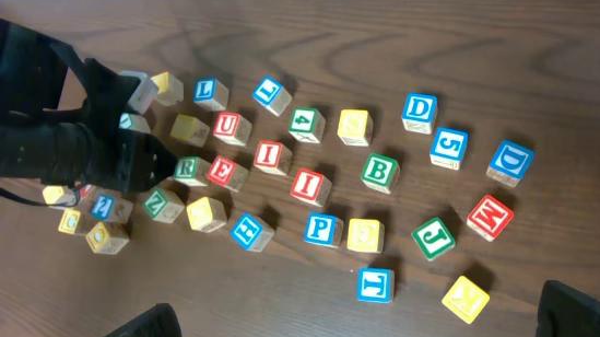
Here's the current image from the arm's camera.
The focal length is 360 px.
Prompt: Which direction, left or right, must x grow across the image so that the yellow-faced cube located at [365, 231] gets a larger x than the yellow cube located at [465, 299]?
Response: left

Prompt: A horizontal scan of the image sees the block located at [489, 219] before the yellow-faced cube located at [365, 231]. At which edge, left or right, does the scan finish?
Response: left

